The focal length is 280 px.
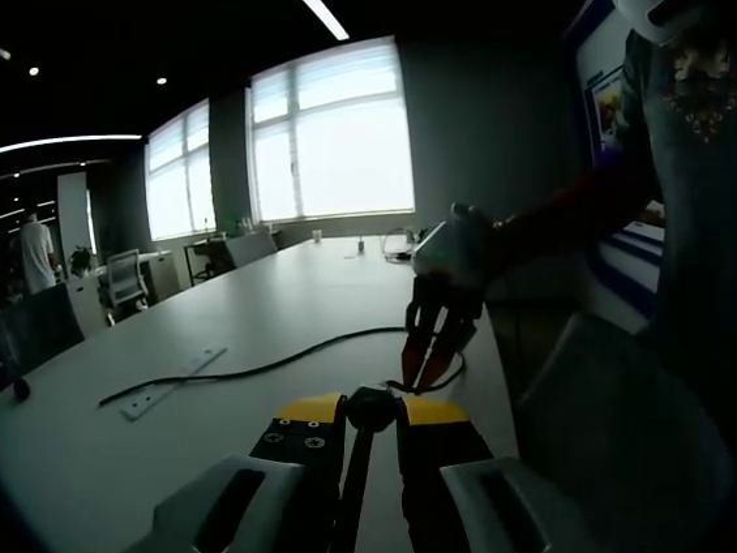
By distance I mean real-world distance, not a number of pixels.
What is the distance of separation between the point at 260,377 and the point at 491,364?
1.365 ft

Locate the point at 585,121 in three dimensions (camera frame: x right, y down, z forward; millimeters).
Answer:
(1859, -1317, 1537)

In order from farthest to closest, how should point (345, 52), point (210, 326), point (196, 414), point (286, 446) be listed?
1. point (345, 52)
2. point (210, 326)
3. point (196, 414)
4. point (286, 446)

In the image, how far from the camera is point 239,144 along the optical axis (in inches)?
109.79

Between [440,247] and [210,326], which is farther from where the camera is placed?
[210,326]

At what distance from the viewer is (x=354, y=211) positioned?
2654 millimetres

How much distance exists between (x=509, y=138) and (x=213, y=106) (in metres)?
3.580

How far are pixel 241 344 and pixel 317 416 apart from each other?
57.4cm

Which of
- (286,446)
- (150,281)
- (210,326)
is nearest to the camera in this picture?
(286,446)

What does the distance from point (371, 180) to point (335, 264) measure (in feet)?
4.925

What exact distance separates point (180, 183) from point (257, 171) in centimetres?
170.0

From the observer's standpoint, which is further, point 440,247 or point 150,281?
point 150,281

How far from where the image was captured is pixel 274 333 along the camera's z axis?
63.4 cm

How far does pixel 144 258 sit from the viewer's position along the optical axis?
8.941ft

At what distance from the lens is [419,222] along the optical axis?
94.75 inches

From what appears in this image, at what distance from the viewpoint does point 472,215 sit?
24.1 centimetres

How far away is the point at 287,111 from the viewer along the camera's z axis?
8.411 ft

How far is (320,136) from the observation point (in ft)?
8.326

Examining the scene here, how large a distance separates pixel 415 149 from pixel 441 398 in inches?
89.71

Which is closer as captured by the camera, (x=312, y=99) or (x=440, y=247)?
(x=440, y=247)

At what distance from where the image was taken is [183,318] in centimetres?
74.0

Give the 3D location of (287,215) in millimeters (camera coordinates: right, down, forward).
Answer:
(-893, -668, 2911)

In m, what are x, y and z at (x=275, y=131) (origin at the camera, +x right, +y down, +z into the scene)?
(-1.042, -1.628, 2.672)
